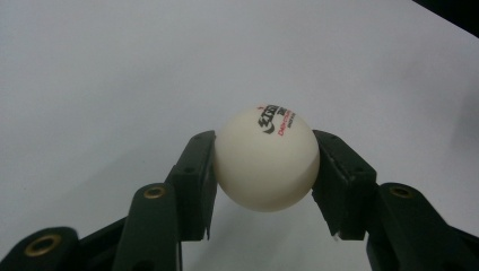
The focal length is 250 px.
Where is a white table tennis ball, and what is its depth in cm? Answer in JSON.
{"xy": [267, 149], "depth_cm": 6.8}
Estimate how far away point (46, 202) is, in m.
0.130
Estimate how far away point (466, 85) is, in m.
0.275
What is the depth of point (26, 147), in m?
0.143
